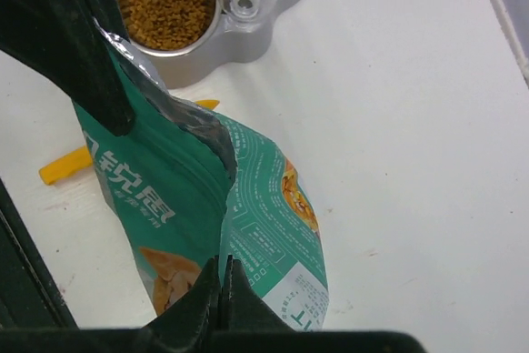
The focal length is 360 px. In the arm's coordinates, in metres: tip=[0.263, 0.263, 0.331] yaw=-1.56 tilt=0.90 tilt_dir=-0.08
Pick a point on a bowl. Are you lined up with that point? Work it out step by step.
Bowl: pixel (252, 38)
Where the gripper would land if lowered vertically: (210, 239)
Offset right in the image ≈ 0.053 m
Offset up in the image ≈ 0.241 m
Image right, in the arm's axes = (cos(yaw), sin(yaw)) = (cos(-1.56), sin(-1.56)) = (0.011, -1.000)
Image up, in the arm's axes = (-sin(yaw), cos(yaw)) = (1.000, 0.011)
Move = offset right × image right + offset up × image up = 0.053 × (0.011, -1.000) + 0.241 × (1.000, 0.011) = (0.242, -0.050) m
New position = tip + move = (0.263, 0.263) + (0.242, -0.050) = (0.505, 0.213) m
Length of the move = √(0.242² + (-0.050)²) = 0.247 m
Lined up (within 0.02 m)? 0.247 ≥ 0.02, so no
